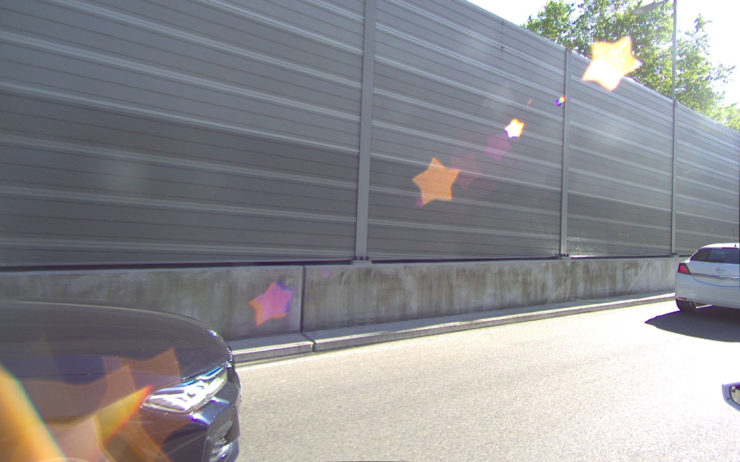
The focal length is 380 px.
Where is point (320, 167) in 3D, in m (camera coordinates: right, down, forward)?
(-0.75, -0.92, 5.50)

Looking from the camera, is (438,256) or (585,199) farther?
(585,199)

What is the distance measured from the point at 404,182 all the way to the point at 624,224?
22.5ft

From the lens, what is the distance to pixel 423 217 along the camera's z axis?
6378mm

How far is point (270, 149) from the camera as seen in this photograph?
511cm

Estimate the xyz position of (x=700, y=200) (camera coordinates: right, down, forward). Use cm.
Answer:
(1030, -100, 1195)

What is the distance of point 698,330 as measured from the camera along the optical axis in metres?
6.18

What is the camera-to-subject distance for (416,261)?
6.17 meters

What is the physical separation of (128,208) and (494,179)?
5979mm

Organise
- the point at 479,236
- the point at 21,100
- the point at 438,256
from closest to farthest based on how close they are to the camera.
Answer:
1. the point at 21,100
2. the point at 438,256
3. the point at 479,236

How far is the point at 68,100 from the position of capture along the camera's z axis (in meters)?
4.06

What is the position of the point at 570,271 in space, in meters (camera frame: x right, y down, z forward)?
(4.27, 0.78, 8.20)

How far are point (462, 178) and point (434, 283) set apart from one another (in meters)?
1.94

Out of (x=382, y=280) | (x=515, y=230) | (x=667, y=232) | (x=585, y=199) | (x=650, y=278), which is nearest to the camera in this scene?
(x=382, y=280)

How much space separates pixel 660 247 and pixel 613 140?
11.3 ft

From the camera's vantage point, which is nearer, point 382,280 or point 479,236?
point 382,280

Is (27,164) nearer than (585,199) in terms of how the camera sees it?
Yes

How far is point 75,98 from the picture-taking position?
13.3 feet

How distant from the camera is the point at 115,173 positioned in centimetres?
425

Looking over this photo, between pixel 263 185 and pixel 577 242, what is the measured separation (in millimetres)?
7153

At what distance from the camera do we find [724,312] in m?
7.80

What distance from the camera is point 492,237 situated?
23.8 feet

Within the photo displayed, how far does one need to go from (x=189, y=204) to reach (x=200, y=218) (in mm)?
209
